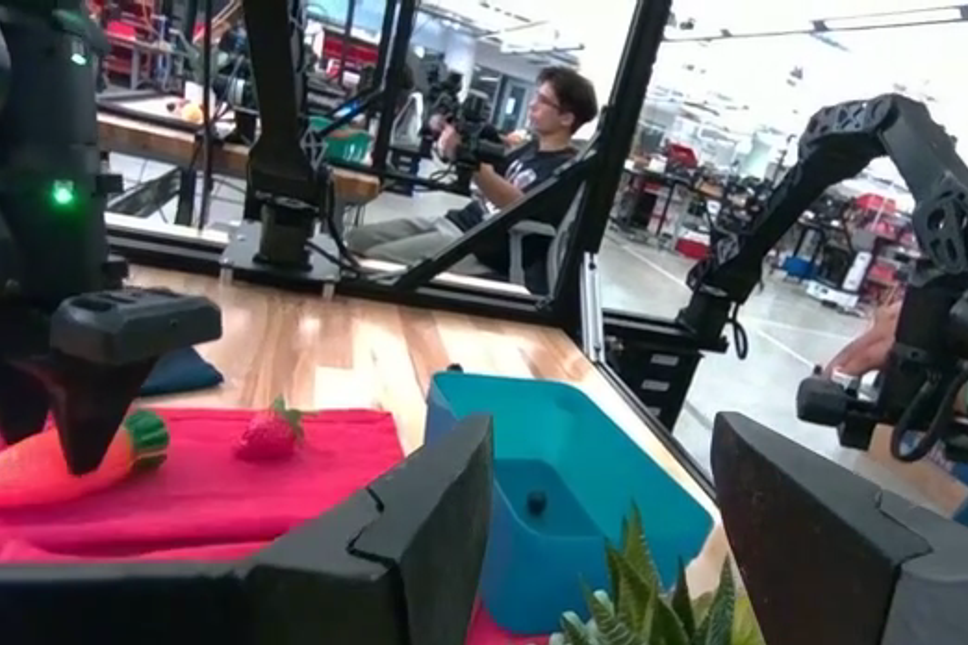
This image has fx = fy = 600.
In this image, would the carrot be right or left of the strawberry located at column 273, row 434? left
The red cloth located at column 208, row 508 is the destination. Which way should the carrot be pushed: left or right? right
Is the strawberry located at column 273, row 434 too wide to fit in a gripper that opens to 65 millimeters? no
